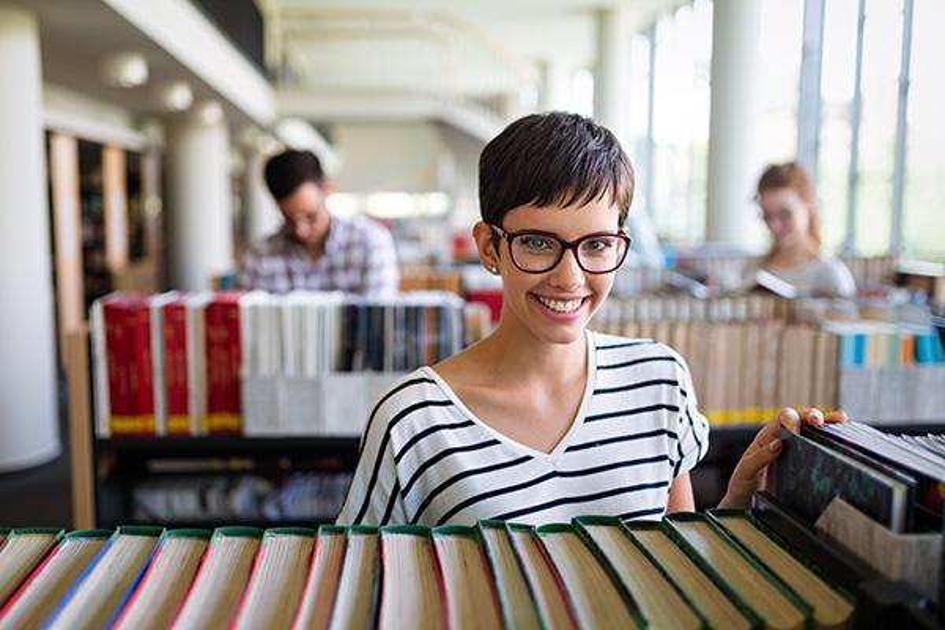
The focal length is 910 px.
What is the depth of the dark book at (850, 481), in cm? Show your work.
Opposite edges: (773, 463), (908, 526)
Actual span ≈ 13.4 cm
Span in the image = sqrt((908 - 773)^2 + (526 - 463)^2) = 149 px
Distance from the camera = focal length * actual span / span in the image = 910 * 13.4 / 149 = 81.8 cm
